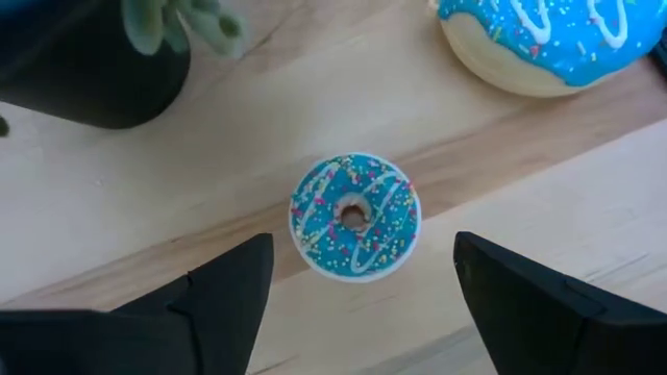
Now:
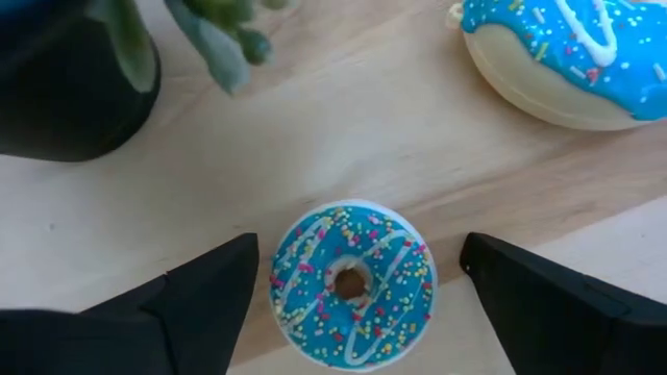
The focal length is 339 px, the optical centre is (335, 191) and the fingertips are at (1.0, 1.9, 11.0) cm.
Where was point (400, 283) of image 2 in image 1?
[392, 210]
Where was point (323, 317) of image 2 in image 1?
[333, 237]
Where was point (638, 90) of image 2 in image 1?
[567, 62]
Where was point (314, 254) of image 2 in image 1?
[325, 190]
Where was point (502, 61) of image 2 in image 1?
[469, 42]
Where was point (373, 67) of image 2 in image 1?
[368, 49]
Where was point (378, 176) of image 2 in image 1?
[373, 135]
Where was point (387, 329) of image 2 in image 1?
[382, 244]
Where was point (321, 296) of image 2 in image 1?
[331, 223]
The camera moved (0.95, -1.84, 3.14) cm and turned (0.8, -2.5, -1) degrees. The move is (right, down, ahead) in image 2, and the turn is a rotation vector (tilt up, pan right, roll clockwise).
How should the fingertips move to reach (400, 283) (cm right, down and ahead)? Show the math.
Same point in image 1: (392, 210)
Lens distortion: small
Corrected for the turn = (392, 210) rotated by (-0.8, 2.5, 1) degrees = (407, 216)
Disparity in y = 216 - 283 = -67 px
Pixels from centre = 216 - 191 = 25 px
Depth = (focal length · move down - pixels from centre · move ahead) / disparity = (339 · (-1.84) - 25 · 3.14) / (-67) = (-623.76 - 78.5) / (-67) = -702.26 / (-67) = 10.5 cm
Right of the camera = (x - centre x) · depth / focal length = (400 - 335) · 10.5 / 339 = 2.0 cm
Down from the camera = (y - centre y) · depth / focal length = (283 - 191) · 10.5 / 339 = 2.8 cm
From the fingertips = (right, down, depth) - fingertips = (2.0, 2.8, 10.5) - (1.0, 1.9, 11.0) = (1.0, 0.9, -0.5) cm
Would closing now pinch that exact spot? yes
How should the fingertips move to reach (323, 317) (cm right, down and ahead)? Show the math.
Same point in image 1: (333, 237)
Lens distortion: small
Corrected for the turn = (333, 237) rotated by (-0.8, 2.5, 1) degrees = (347, 242)
Disparity in y = 242 - 317 = -75 px
Pixels from centre = 242 - 191 = 51 px
Depth = (focal length · move down - pixels from centre · move ahead) / disparity = (339 · (-1.84) - 51 · 3.14) / (-75) = (-623.76 - 160.14) / (-75) = -783.9 / (-75) = 10.5 cm
Right of the camera = (x - centre x) · depth / focal length = (323 - 335) · 10.5 / 339 = -0.4 cm
Down from the camera = (y - centre y) · depth / focal length = (317 - 191) · 10.5 / 339 = 3.9 cm
From the fingertips = (right, down, depth) - fingertips = (-0.4, 3.9, 10.5) - (1.0, 1.9, 11.0) = (-1.4, 2.0, -0.5) cm
Would closing now pinch that exact spot? maybe
